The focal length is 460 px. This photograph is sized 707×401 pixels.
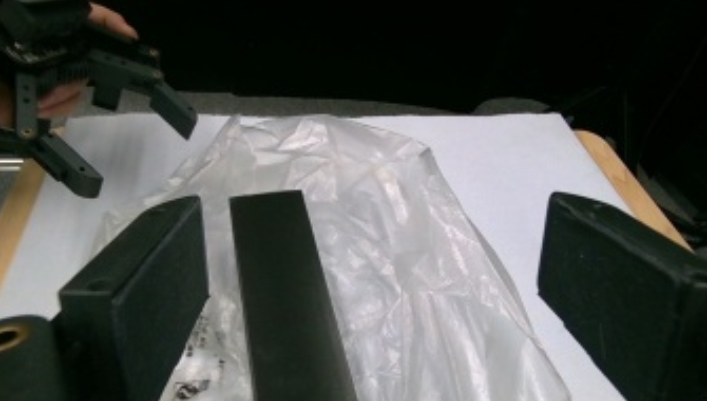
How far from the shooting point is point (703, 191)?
4.876 feet

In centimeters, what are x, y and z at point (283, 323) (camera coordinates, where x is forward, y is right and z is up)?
(24.0, -3.7, -6.4)

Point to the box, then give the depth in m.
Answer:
(290, 315), 0.244 m

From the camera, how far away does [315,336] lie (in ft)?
0.780

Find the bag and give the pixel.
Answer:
(416,241)

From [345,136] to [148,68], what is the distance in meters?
0.148

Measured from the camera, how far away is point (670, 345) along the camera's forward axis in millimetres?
68

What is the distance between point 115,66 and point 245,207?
0.136 m

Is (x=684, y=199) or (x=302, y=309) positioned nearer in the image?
(x=302, y=309)

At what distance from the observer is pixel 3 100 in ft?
0.859

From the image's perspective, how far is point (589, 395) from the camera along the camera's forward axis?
0.307m

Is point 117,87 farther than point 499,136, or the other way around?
point 499,136

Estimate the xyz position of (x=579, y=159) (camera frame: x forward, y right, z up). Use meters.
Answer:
(0.472, 0.228, 0.042)

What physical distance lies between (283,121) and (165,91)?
86 mm

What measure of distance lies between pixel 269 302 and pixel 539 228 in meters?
0.258

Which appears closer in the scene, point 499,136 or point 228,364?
point 228,364

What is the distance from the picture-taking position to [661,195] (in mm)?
1574

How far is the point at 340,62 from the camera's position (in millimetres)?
1291

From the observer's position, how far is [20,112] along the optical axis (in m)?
0.252
